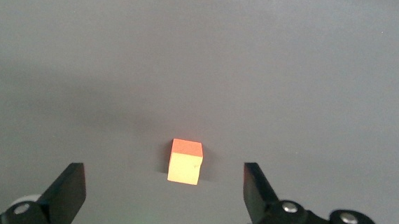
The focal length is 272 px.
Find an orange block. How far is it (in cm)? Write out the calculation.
Pixel: (185, 161)
Endpoints: (182, 182), (188, 140)
Size in the image = sqrt((188 - 182)^2 + (182 - 140)^2) = 42 px
Physical size: about 8.2 cm
Depth = focal length * physical size / size in the image = 272 * 8.2 / 42 = 53.1 cm
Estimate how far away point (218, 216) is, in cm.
61.2
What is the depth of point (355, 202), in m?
0.595
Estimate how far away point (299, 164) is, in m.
0.580
